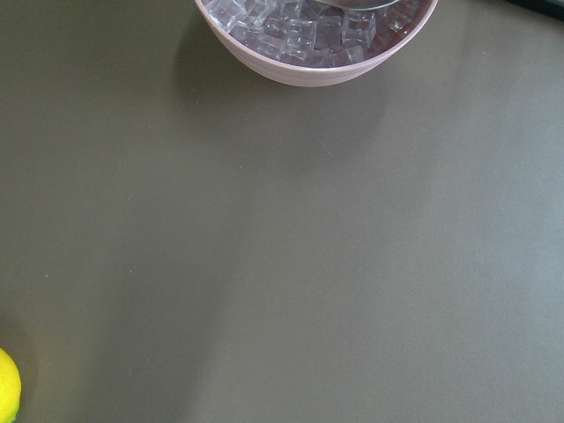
(1) From the camera, how far is the spot at pixel (451, 211)?
Solution: 380 millimeters.
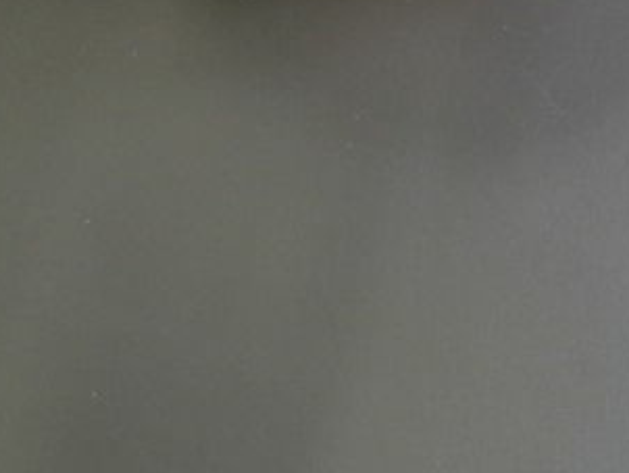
(2) From the camera, how far is the spot at pixel (303, 319)?
Solution: 369 millimeters.
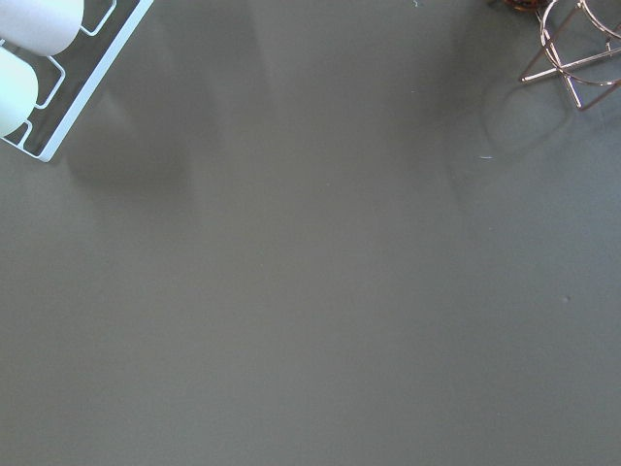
(3) From the camera, how far is the spot at pixel (96, 199)?
Solution: 430 millimeters.
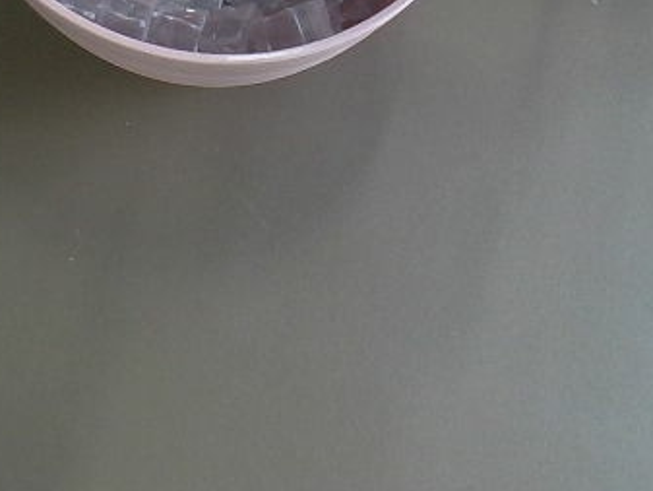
(4) From the camera, how far is the spot at pixel (289, 295)?
Solution: 382 millimeters.
